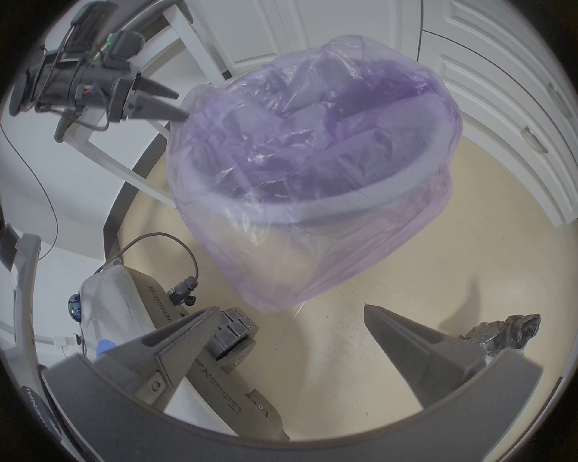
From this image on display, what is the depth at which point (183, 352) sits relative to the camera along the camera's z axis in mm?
48

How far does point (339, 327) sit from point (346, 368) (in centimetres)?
8.5

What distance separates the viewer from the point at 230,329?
0.200 meters

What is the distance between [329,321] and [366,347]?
0.282 ft

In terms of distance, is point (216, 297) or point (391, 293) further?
point (216, 297)

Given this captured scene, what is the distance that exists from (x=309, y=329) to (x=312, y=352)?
46 mm

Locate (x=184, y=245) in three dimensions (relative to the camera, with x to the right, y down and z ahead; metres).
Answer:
(-0.291, 0.040, 0.388)

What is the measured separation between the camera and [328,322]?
25.7 centimetres

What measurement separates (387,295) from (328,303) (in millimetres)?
110

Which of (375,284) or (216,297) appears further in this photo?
(216,297)

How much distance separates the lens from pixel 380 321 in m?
0.070

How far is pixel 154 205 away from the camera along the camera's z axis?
0.526 metres

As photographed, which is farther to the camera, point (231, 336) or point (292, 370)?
point (292, 370)

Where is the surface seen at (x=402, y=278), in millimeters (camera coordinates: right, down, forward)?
(211, 87, 243)

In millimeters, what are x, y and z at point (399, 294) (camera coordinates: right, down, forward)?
(201, 116, 237)

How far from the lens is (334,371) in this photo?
0.728 ft

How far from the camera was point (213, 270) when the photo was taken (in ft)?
1.137

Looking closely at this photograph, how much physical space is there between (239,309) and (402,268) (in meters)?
0.312

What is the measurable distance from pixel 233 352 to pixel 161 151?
3.225ft

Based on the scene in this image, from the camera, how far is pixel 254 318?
0.969ft

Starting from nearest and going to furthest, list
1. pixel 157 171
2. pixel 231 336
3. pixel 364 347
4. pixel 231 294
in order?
pixel 231 336, pixel 364 347, pixel 231 294, pixel 157 171

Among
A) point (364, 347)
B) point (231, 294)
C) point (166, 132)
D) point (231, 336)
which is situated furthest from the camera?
point (166, 132)

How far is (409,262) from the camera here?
24.7cm
